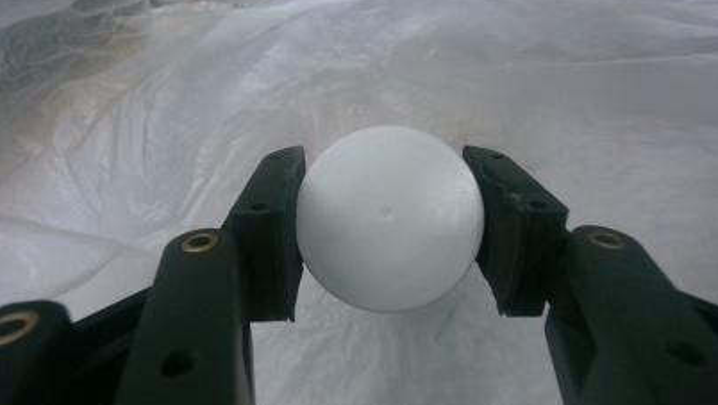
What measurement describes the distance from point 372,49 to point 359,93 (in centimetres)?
4.0

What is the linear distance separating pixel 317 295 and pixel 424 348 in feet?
0.17

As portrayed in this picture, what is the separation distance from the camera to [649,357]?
0.162 ft

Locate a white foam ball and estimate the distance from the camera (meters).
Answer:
[390,218], 0.086 meters

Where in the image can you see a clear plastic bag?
(520, 77)

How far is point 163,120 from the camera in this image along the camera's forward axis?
0.27 meters

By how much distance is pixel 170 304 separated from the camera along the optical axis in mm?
60

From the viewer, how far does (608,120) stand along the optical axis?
191 mm

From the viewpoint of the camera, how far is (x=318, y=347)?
163mm

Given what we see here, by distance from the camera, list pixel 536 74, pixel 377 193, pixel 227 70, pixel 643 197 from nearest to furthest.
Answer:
pixel 377 193, pixel 643 197, pixel 536 74, pixel 227 70

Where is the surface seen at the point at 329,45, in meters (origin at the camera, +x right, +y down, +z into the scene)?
(-0.021, -0.110, 0.271)

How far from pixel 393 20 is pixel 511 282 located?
237mm

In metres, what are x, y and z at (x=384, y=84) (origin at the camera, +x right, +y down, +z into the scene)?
(0.016, -0.073, 0.241)

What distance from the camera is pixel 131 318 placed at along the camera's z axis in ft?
0.23

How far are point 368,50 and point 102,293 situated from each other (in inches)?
8.43

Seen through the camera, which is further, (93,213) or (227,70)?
(227,70)

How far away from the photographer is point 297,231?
9.2 cm

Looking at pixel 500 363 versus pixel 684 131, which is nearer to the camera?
pixel 500 363

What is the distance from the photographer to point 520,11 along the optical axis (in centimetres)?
25.0
